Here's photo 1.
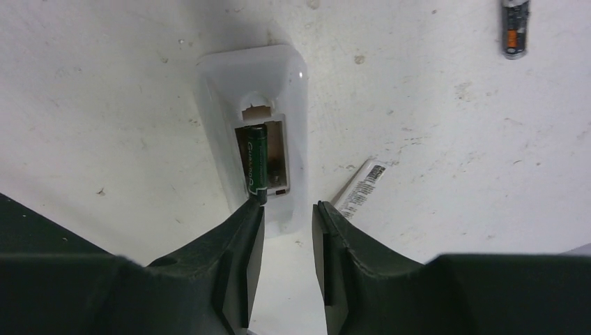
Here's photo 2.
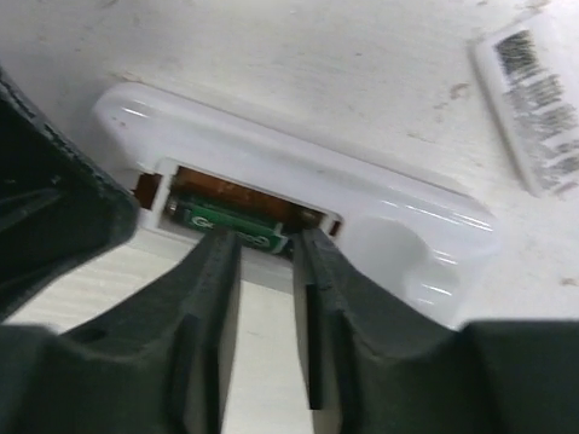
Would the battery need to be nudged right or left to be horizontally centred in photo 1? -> left
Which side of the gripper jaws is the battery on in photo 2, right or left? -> left
